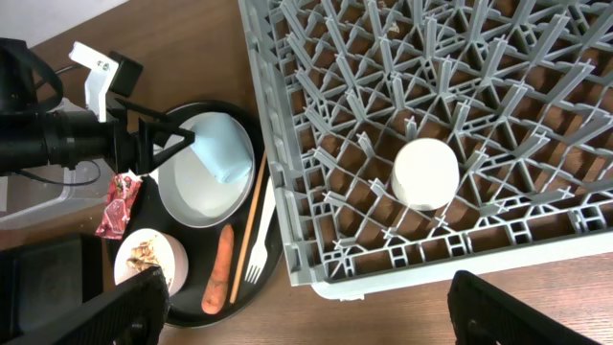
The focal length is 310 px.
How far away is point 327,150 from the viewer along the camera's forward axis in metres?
0.45

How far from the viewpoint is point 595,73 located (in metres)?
0.34

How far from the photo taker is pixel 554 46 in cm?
36.4

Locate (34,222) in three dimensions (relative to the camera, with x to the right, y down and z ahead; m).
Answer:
(-0.558, 0.106, 0.640)

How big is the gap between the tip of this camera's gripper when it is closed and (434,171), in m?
0.24

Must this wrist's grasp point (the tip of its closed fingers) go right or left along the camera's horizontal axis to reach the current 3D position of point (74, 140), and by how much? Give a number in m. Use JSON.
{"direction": "left", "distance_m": 0.242}

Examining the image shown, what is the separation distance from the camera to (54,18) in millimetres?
702

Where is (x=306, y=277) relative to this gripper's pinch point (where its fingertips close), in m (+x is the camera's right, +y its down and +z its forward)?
(0.004, 0.084, 0.255)

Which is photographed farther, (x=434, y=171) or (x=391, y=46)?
(x=391, y=46)

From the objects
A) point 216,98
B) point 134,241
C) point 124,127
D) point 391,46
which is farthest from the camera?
point 216,98

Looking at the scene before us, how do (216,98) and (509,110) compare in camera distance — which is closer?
(509,110)

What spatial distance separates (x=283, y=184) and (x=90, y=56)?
0.25m

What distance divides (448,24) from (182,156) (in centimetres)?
45.6

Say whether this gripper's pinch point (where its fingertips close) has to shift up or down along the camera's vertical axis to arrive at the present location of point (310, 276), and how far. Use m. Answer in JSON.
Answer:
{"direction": "down", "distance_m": 0.087}

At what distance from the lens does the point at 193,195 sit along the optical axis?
0.52m

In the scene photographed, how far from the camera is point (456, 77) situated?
39.6 cm

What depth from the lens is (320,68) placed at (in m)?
0.46

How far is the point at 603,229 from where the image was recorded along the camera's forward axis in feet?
1.03

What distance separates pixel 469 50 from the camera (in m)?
0.40

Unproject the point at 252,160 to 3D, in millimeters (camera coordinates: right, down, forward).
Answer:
(-80, -17, 486)

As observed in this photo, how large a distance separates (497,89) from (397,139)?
13.1 cm

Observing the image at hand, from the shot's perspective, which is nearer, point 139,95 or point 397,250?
point 397,250

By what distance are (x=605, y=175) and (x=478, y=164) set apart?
0.12m

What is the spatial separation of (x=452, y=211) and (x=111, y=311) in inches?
14.82

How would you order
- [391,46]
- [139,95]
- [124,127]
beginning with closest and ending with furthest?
1. [124,127]
2. [391,46]
3. [139,95]

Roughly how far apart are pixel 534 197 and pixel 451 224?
0.297 ft

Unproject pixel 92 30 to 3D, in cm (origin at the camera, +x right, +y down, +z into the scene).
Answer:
(-48.1, -32.2, 70.0)
